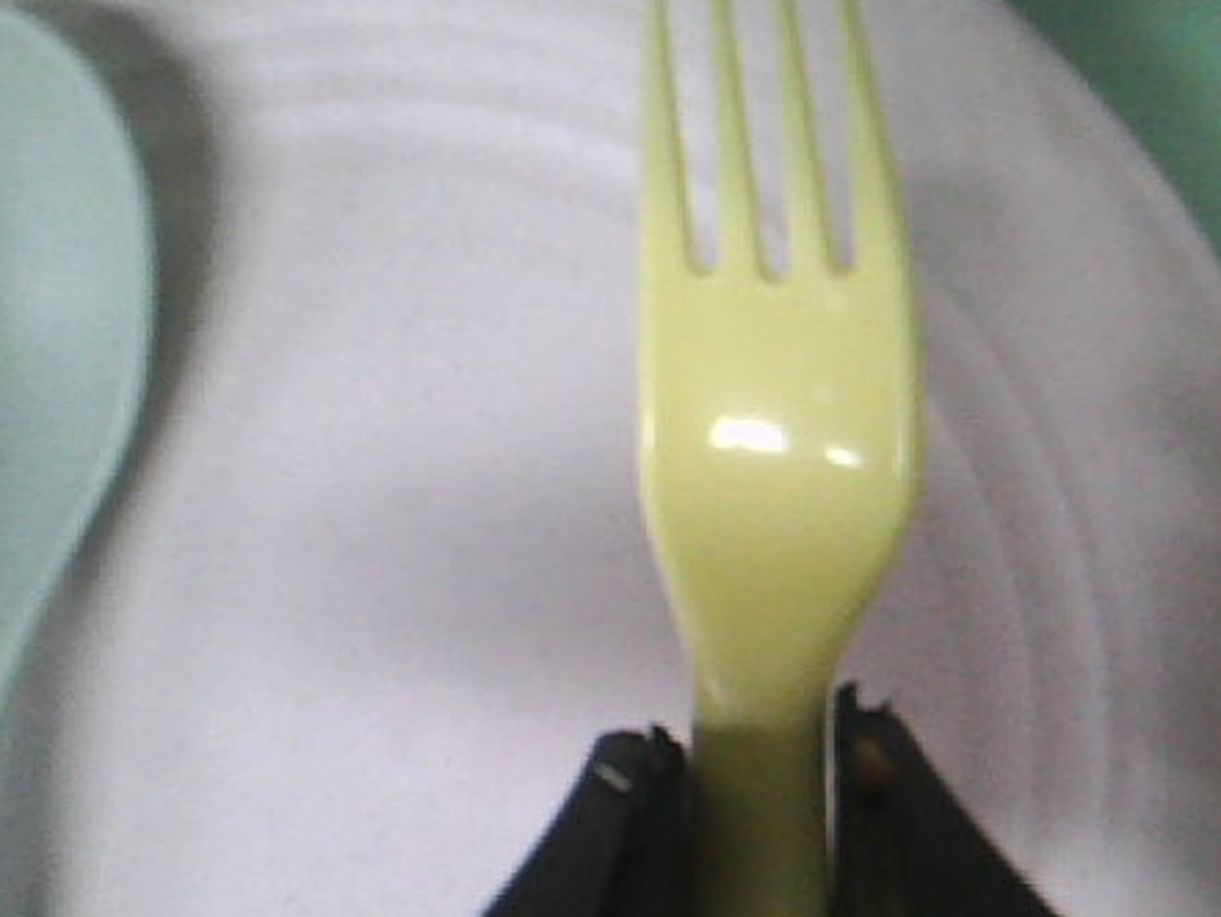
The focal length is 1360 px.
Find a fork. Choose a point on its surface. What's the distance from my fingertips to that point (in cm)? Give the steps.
Where the fingertips would meet: at (764, 832), depth ≈ 11.7 cm
Fork: at (777, 374), depth ≈ 11.4 cm
Forward = object depth − fingertip depth = 11.4 − 11.7 = -0.3 cm
Right of the fingertips ≈ 0.1 cm
Down from the fingertips ≈ -3.9 cm
Straight-line distance = √(forward² + right² + down²) = √((-0.3)² + 0.1² + (-3.9)²) = 3.9 cm
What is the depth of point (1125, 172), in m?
0.153
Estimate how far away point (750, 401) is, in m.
0.114
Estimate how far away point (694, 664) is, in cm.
11.1
